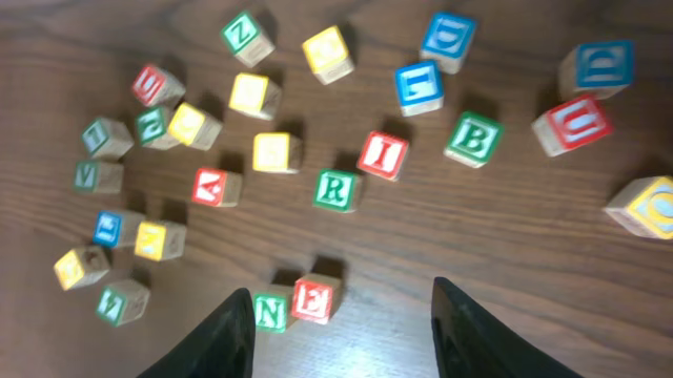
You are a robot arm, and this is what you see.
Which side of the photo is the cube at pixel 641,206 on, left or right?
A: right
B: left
A
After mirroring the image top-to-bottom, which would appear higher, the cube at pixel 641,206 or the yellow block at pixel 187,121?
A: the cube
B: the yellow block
A
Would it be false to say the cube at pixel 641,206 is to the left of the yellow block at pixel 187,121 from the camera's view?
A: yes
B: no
A
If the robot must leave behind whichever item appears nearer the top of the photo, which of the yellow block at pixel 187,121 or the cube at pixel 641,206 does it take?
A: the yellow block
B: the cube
B
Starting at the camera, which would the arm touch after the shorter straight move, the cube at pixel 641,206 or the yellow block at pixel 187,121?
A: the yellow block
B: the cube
B
